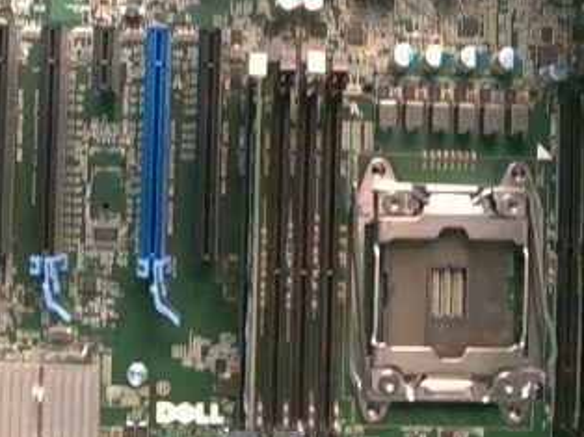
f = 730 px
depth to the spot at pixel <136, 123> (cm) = 28.6
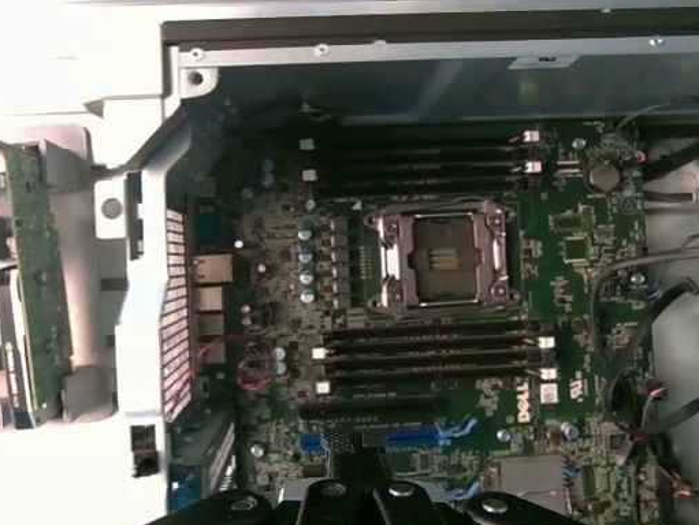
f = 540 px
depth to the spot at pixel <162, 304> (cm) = 21.3
